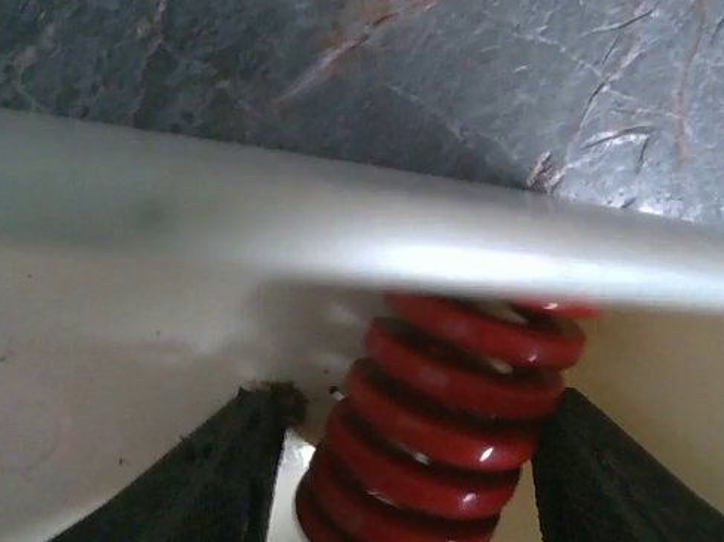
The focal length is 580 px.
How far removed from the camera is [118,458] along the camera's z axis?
9.7cm

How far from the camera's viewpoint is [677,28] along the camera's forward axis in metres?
0.095

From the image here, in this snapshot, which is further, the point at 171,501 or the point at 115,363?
the point at 115,363

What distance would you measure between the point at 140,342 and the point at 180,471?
0.025 m

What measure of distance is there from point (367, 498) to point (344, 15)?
69 millimetres

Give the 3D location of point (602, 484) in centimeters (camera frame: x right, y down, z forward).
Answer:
(3.0, 2.6, 7.0)

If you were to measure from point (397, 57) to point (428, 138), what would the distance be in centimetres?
1.4

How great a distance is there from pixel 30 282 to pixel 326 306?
4.3cm

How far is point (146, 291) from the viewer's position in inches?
3.51

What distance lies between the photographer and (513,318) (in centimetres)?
8.3

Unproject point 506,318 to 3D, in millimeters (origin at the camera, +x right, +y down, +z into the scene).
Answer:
(21, 7, 82)

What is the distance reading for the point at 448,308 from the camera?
3.22 inches

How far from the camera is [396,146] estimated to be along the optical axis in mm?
91

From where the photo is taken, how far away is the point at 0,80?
0.256 feet

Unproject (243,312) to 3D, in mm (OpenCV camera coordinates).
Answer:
(-19, 6, 94)

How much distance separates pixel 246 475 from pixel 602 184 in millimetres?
76

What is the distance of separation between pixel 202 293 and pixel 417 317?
3.3 cm

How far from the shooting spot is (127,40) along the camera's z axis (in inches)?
3.13

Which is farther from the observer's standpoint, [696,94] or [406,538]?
[696,94]

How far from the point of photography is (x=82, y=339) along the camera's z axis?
0.090 metres

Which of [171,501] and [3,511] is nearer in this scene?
[171,501]
